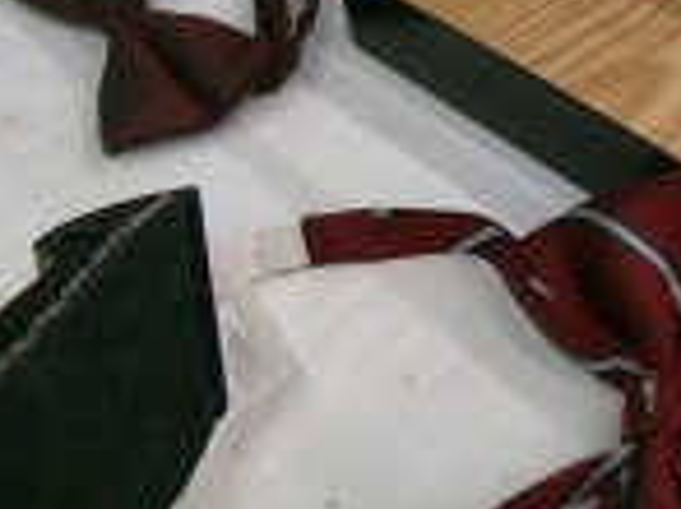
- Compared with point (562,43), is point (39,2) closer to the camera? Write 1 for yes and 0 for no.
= 0
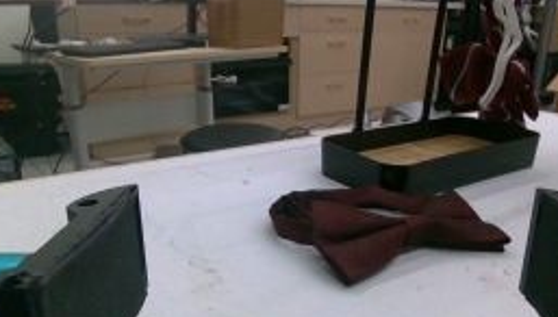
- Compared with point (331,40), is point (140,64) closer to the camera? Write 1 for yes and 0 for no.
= 1
